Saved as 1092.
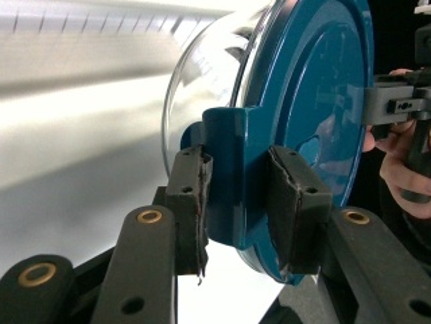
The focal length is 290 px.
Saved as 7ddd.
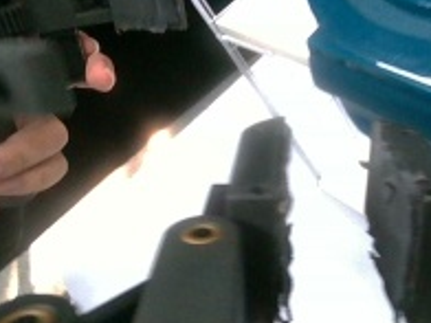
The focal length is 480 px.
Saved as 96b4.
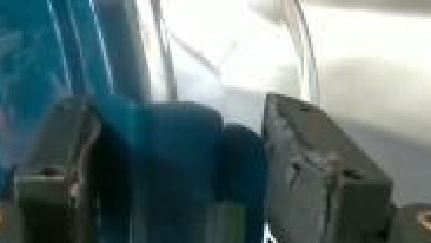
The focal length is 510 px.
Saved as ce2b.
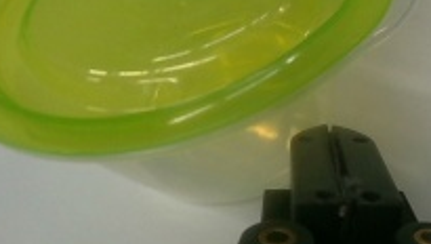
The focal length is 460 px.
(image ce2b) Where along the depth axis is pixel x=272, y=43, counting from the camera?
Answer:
That's 0.145m.
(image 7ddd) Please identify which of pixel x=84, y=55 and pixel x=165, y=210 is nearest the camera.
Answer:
Pixel x=84, y=55 is in front.
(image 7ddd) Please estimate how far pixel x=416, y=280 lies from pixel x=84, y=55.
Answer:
Approximately 0.220m.
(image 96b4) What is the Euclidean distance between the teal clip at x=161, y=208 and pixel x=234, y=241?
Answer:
The distance is about 0.025m.
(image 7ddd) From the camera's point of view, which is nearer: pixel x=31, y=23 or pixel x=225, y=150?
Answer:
Pixel x=31, y=23 is nearer.
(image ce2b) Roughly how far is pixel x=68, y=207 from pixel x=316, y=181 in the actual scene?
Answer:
0.098m or so.
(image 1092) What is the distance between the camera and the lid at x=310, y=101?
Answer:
It's about 0.148m away.
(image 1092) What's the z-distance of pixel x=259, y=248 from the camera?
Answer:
I'd say 0.121m.
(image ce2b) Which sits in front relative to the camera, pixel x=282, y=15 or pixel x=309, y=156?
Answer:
Pixel x=309, y=156 is the nearer one.
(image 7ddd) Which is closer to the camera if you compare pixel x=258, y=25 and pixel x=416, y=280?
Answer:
That's pixel x=416, y=280.
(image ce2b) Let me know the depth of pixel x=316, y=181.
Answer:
Roughly 0.080m from the viewpoint.
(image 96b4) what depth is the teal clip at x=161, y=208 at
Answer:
The teal clip at x=161, y=208 sits about 0.090m away.
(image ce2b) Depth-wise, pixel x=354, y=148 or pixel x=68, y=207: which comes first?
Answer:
Pixel x=354, y=148 sits closer.
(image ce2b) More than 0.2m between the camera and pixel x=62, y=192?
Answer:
no
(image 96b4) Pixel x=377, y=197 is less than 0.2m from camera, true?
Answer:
yes
